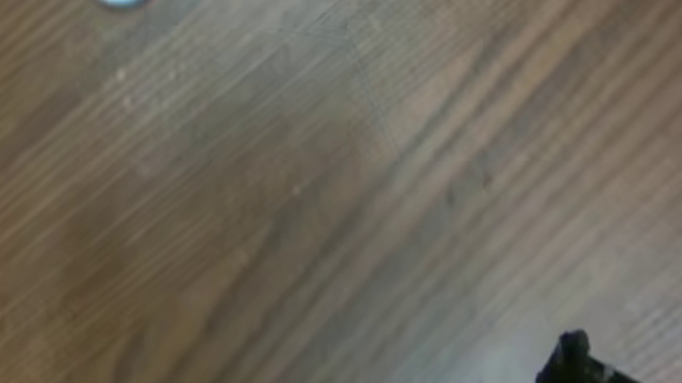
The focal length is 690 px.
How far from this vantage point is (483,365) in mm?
282

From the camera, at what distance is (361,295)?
0.273 metres

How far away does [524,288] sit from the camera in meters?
0.279

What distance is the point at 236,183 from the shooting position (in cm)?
26.2

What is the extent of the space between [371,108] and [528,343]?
107mm

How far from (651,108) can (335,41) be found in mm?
119

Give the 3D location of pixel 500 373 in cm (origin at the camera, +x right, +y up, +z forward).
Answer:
(5.9, -6.9, 28.3)

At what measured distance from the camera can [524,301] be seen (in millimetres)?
280

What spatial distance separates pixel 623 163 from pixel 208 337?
16.9 centimetres

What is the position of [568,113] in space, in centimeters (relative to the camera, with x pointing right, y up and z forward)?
(8.2, 3.0, 27.2)

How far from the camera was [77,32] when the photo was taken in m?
0.248

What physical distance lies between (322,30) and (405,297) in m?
0.106

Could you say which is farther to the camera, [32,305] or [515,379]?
[515,379]

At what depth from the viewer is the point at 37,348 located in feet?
0.861

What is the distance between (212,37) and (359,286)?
111 millimetres

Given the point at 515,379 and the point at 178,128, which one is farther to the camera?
the point at 515,379

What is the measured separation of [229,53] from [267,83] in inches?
0.72

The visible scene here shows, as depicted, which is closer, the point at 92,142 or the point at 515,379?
the point at 92,142

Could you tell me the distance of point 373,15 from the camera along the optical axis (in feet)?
0.853

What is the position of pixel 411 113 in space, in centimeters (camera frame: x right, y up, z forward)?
(2.5, 3.0, 26.6)

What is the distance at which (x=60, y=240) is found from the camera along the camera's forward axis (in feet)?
0.846
